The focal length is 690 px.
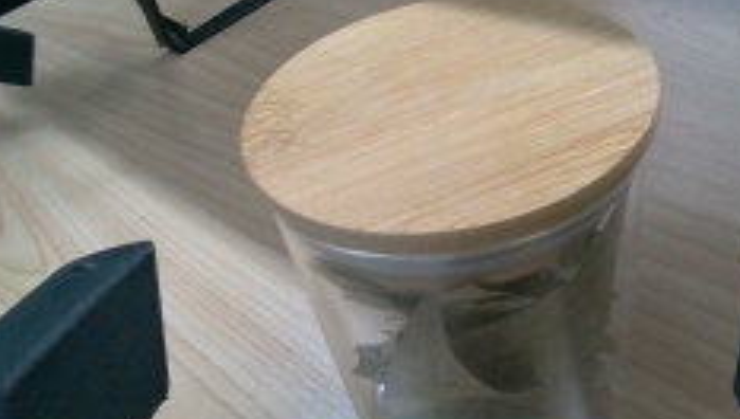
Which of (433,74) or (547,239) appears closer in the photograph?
(547,239)

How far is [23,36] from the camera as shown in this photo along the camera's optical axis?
30.4 cm

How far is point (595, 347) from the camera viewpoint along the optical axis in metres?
0.121

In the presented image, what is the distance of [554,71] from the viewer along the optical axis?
0.359ft

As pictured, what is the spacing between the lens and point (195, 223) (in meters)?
0.241

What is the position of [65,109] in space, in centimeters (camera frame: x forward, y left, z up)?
(32.5, 14.1, 4.6)

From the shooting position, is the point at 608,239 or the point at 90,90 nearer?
the point at 608,239

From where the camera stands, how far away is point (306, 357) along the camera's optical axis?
0.187 metres

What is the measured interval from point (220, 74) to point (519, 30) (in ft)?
0.726

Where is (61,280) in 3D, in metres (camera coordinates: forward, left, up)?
(0.084, 0.037, -0.009)

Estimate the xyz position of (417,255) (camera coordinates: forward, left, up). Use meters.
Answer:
(0.093, -0.006, -0.006)

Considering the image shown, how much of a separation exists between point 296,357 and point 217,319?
1.22 inches

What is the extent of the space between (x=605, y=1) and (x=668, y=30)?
0.120 feet

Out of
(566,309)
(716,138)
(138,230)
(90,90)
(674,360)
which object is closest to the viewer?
(566,309)

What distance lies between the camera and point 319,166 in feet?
0.341

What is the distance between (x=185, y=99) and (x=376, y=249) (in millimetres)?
235

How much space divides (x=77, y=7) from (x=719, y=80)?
0.354 m

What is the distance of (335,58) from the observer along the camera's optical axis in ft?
0.421

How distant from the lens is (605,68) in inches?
4.21

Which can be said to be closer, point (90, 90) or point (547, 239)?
point (547, 239)

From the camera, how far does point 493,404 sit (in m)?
0.119

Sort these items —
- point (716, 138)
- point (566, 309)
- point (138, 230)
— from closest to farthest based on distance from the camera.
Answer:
1. point (566, 309)
2. point (716, 138)
3. point (138, 230)

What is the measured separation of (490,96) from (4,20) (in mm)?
416
